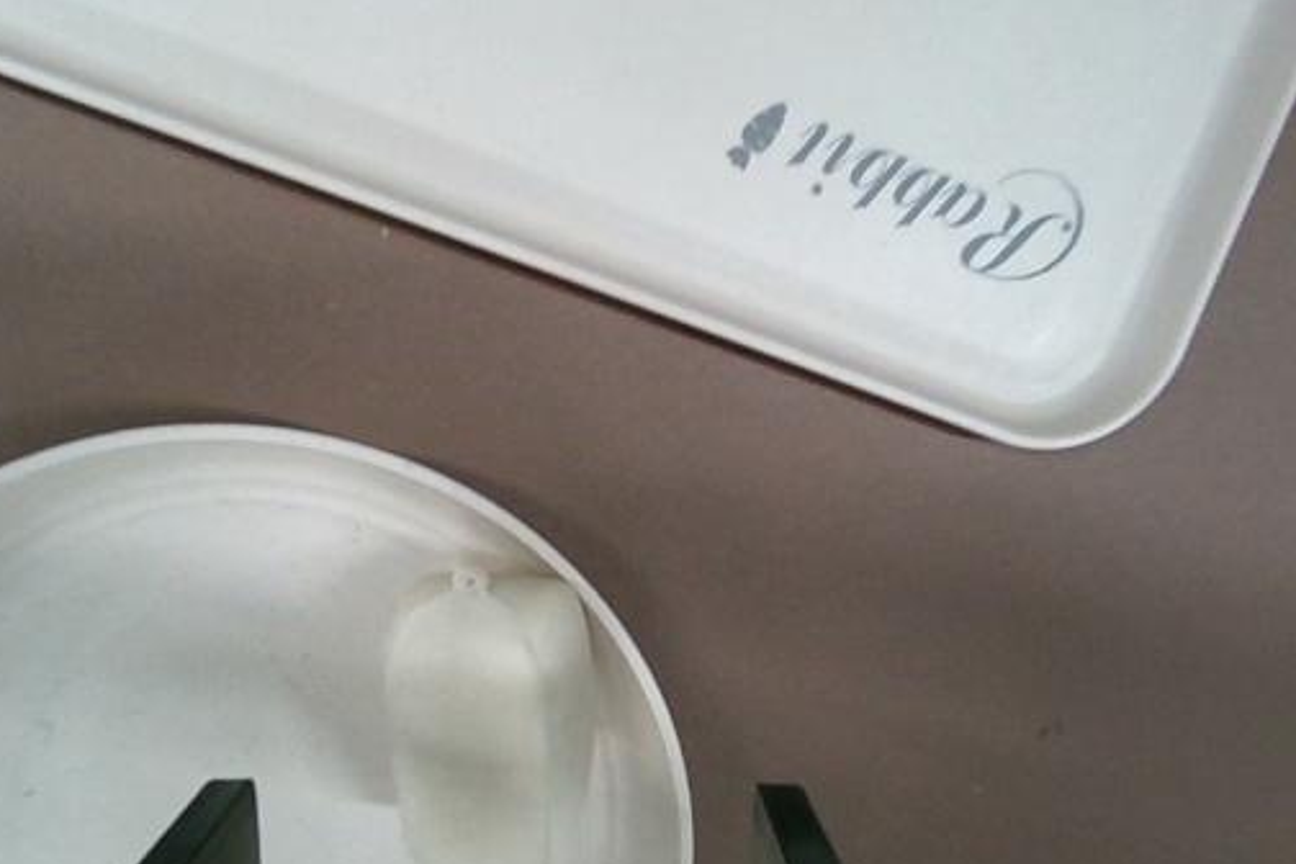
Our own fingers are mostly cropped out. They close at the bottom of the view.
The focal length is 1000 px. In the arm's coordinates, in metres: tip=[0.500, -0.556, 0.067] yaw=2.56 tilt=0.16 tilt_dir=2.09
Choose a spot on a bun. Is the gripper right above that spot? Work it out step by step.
Bun: pixel (489, 721)
Spot straight below the gripper: (490, 765)
Error right in the picture ≈ 0.001 m
Error up in the picture ≈ 0.010 m
Picture right, in the arm's axes = (cos(yaw), sin(yaw)) = (cos(2.56), sin(2.56)) = (-0.836, 0.549)
Picture up, in the arm's axes = (-sin(yaw), cos(yaw)) = (-0.549, -0.836)
Move = error right · picture right + error up · picture up = 0.001 · (-0.836, 0.549) + 0.010 · (-0.549, -0.836) = (-0.006, -0.008) m
Target = tip + move = (0.500, -0.556) + (-0.006, -0.008) = (0.494, -0.564) m
Distance to move = √((-0.006)² + (-0.008)²) = 0.010 m
Lined up (within 0.02 m)? 0.010 < 0.02, so yes
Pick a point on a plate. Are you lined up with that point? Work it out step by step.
Plate: pixel (45, 700)
Spot straight below the gripper: (490, 765)
Error right in the picture ≈ -0.095 m
Error up in the picture ≈ 0.007 m
Picture right, in the arm's axes = (cos(yaw), sin(yaw)) = (cos(2.56), sin(2.56)) = (-0.836, 0.549)
Picture up, in the arm's axes = (-sin(yaw), cos(yaw)) = (-0.549, -0.836)
Move = error right · picture right + error up · picture up = -0.095 · (-0.836, 0.549) + 0.007 · (-0.549, -0.836) = (0.076, -0.058) m
Target = tip + move = (0.500, -0.556) + (0.076, -0.058) = (0.576, -0.614) m
Distance to move = √(0.076² + (-0.058)²) = 0.096 m
Lined up (within 0.02 m)? 0.096 ≥ 0.02, so no
